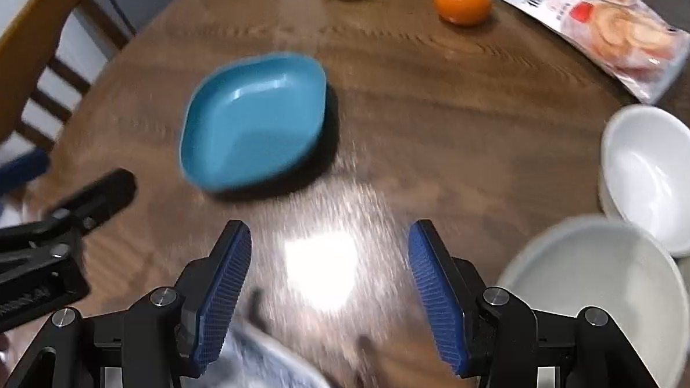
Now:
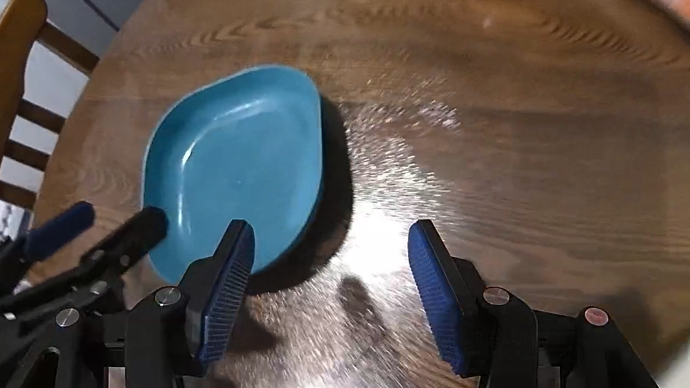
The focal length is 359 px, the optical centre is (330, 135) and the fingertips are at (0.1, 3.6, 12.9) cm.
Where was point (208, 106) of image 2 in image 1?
[240, 77]
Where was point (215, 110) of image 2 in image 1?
[245, 81]
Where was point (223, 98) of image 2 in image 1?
[252, 73]
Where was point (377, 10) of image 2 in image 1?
[370, 31]
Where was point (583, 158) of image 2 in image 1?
[498, 140]
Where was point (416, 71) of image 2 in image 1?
[391, 74]
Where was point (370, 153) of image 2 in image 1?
[353, 121]
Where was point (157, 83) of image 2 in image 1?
[194, 58]
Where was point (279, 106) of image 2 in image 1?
[295, 83]
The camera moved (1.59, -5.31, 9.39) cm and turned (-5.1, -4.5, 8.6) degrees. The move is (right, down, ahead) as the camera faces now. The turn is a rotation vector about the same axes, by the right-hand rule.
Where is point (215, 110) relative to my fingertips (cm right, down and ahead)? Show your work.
Same point in image 1: (245, 81)
Lens distortion: small
Without the rotation = (245, 81) rotated by (5.1, 4.5, -8.6) degrees = (264, 60)
Shift in y = 60 - 110 = -50 px
Pixels from centre = 60 - 135 = -75 px
Depth = (focal length * move down - pixels from centre * move ahead) / shift = (359 * (-5.31) - (-75) * 9.39) / (-50) = (-1906.29 - (-704.25)) / (-50) = -1202.04 / (-50) = 24.0 cm
Right of the camera ≈ -8.0 cm
Down from the camera ≈ -1.8 cm
Offset = (right, down, depth) - fingertips = (-8.0, -1.8, 24.0) - (0.1, 3.6, 12.9) = (-8.1, -5.4, 11.1) cm
If I closed now, would that point be between the fingertips? no
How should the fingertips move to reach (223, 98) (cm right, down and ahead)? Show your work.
Same point in image 1: (252, 73)
Lens distortion: small
Without the rotation = (252, 73) rotated by (5.1, 4.5, -8.6) degrees = (269, 51)
Shift in y = 51 - 98 = -47 px
Pixels from centre = 51 - 135 = -84 px
Depth = (focal length * move down - pixels from centre * move ahead) / shift = (359 * (-5.31) - (-84) * 9.39) / (-47) = (-1906.29 - (-788.76)) / (-47) = -1117.53 / (-47) = 23.8 cm
Right of the camera ≈ -7.4 cm
Down from the camera ≈ -2.5 cm
Offset = (right, down, depth) - fingertips = (-7.4, -2.5, 23.8) - (0.1, 3.6, 12.9) = (-7.5, -6.1, 10.9) cm
If I closed now, would that point be between the fingertips? no
